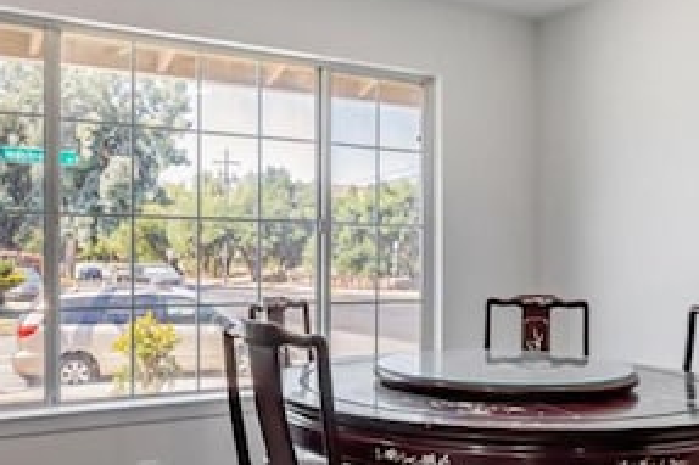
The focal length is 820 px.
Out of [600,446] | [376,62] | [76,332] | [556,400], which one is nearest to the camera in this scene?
[600,446]

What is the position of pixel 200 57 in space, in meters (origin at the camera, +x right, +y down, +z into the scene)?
(-0.68, -0.80, 3.85)

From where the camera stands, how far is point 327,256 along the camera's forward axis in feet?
13.6

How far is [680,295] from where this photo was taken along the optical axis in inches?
152

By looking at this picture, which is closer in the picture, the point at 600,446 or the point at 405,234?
the point at 600,446

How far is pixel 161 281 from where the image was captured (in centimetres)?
371

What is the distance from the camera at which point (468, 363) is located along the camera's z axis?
2.71 meters

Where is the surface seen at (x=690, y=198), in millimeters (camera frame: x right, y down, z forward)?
(1602, -156, 3828)

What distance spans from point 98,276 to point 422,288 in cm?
175

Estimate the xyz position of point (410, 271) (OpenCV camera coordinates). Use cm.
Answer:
(33, 22, 446)

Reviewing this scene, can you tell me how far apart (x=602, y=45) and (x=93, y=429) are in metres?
3.11

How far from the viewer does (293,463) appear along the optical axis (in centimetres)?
192

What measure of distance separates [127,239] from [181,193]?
326 mm

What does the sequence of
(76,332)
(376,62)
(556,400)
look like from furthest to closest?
(376,62) > (76,332) > (556,400)

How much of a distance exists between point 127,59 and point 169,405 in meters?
1.53

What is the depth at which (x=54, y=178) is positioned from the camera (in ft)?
11.4

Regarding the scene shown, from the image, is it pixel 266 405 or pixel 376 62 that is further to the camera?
pixel 376 62

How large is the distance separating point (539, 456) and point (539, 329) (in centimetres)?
178

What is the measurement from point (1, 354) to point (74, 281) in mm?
409

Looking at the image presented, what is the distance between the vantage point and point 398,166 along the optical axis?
14.5ft

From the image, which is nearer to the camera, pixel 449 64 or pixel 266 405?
pixel 266 405

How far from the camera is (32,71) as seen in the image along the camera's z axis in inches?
136

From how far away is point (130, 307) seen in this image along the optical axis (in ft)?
11.9
